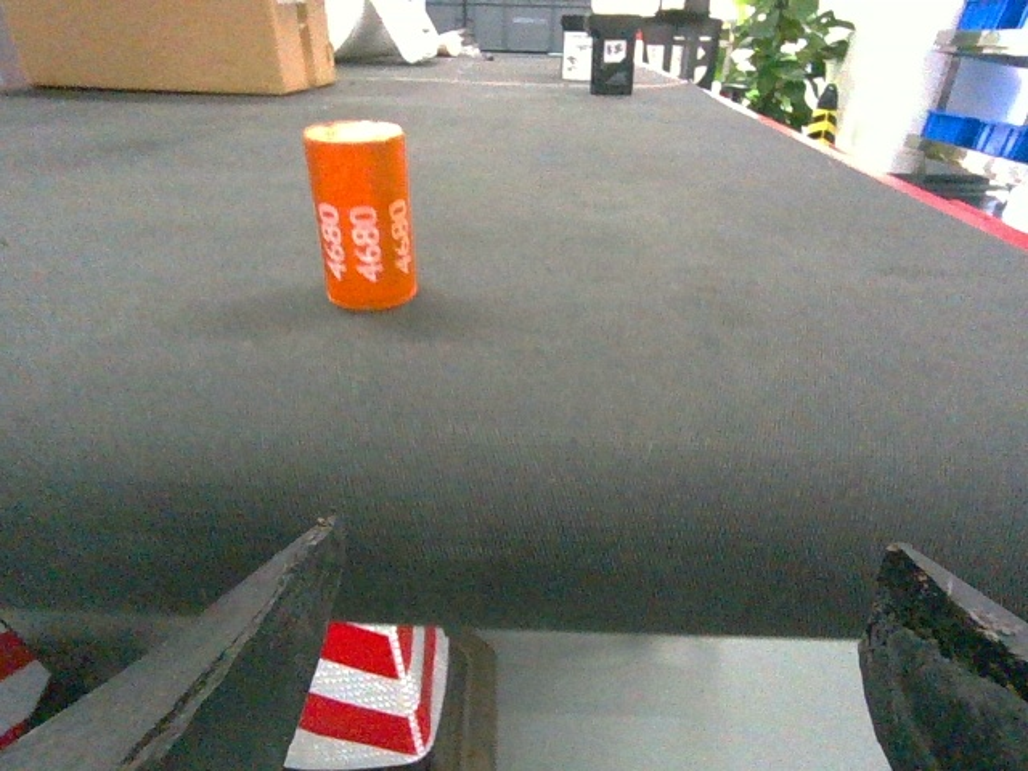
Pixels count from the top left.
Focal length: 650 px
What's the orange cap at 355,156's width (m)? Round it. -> Around 0.04 m
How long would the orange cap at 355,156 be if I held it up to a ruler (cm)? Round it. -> Around 9 cm
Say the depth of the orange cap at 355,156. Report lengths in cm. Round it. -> Around 28 cm
